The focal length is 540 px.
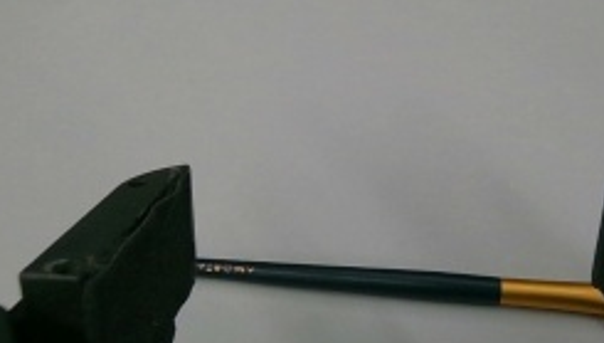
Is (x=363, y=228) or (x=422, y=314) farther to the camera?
(x=363, y=228)

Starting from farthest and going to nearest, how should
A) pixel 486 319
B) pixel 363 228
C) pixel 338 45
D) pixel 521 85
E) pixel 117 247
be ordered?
pixel 338 45
pixel 521 85
pixel 363 228
pixel 486 319
pixel 117 247

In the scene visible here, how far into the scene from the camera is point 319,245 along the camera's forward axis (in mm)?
171

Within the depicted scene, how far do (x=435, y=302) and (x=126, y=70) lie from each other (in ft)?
0.54

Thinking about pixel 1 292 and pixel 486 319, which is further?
pixel 1 292

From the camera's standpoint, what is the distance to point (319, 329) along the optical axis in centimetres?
15.3

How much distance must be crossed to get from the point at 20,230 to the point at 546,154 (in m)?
0.18

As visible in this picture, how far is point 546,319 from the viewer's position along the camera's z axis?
14.5 cm

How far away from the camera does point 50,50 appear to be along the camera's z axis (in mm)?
257

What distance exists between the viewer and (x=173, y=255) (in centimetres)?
8.8

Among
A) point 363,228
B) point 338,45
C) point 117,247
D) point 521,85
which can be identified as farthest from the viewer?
point 338,45

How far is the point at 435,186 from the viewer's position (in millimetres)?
177

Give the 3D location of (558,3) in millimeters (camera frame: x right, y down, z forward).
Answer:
(114, -75, 228)

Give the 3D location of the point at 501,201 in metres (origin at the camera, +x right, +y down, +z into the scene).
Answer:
(0.065, 0.010, 0.170)

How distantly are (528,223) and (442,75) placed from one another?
7.3cm

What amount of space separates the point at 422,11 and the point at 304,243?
0.13 metres

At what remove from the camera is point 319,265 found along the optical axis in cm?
16.3

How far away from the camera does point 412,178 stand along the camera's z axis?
0.593 ft

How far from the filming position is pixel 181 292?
0.09m

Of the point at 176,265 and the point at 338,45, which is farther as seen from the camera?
the point at 338,45

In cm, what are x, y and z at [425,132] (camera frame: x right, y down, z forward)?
(4.5, -1.4, 19.3)

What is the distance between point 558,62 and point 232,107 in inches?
5.16
